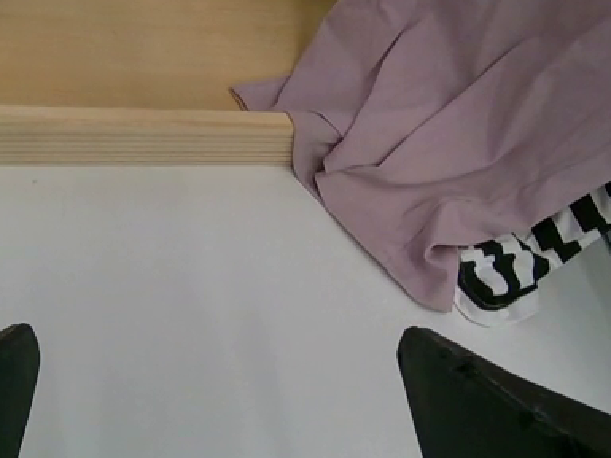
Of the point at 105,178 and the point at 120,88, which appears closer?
the point at 105,178

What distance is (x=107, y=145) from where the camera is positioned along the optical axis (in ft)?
1.50

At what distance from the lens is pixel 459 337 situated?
20.74 inches

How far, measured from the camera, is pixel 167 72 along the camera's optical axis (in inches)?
21.44

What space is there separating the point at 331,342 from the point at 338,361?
0.01m

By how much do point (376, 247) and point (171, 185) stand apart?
7.04 inches

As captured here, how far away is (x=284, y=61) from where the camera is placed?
608 millimetres

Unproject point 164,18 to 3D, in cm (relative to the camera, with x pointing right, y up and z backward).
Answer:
(-13.2, 19.6, -57.7)

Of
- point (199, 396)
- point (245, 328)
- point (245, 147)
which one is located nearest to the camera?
point (199, 396)

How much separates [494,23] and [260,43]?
0.687ft

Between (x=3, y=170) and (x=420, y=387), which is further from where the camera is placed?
(x=3, y=170)

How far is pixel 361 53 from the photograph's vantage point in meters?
0.59

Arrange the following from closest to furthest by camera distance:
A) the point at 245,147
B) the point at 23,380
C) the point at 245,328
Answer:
the point at 23,380 → the point at 245,328 → the point at 245,147

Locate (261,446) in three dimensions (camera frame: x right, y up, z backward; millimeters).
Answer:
(-30, -148, -414)

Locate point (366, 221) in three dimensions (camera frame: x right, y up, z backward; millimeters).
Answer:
(51, 6, -542)

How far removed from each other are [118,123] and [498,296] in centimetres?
34.2

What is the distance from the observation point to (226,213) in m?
0.50

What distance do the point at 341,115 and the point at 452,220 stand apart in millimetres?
132

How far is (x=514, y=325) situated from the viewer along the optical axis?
55.8cm

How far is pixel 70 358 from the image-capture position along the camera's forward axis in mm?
391

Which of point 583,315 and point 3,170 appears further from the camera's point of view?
point 583,315

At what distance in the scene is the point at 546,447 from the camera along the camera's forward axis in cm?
8.7

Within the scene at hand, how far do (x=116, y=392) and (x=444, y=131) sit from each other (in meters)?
0.34
